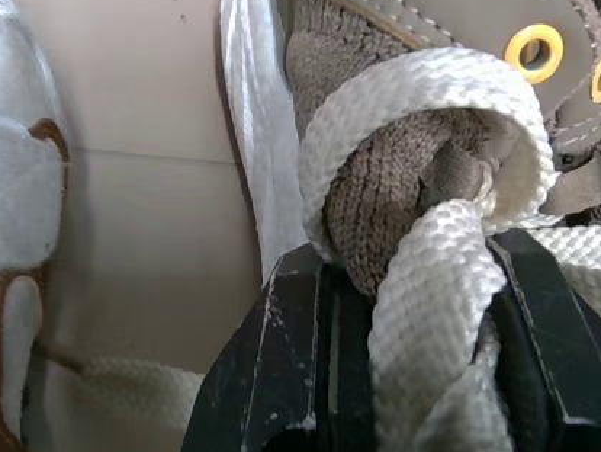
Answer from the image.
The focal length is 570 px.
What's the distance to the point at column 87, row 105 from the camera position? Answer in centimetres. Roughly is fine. 14 cm from the camera.
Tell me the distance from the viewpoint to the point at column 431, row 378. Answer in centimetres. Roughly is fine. 6 cm.
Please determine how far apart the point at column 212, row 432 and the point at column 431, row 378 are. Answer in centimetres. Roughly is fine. Around 2 cm.
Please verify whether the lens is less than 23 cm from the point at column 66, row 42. yes
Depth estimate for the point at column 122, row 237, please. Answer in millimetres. 134 mm.
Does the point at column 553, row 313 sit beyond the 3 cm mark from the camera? yes
